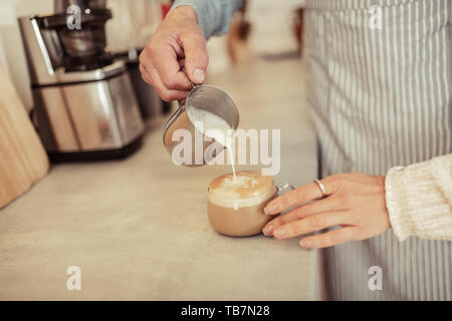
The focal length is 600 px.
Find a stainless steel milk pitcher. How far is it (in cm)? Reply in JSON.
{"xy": [184, 121], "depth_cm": 76.4}
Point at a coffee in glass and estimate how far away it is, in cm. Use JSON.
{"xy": [240, 203], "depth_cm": 73.1}
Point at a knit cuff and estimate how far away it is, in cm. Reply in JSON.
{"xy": [399, 203], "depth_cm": 72.8}
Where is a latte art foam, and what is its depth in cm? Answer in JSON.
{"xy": [241, 190], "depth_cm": 74.3}
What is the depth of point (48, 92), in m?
1.04
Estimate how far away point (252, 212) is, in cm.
73.5
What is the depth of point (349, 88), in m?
1.01
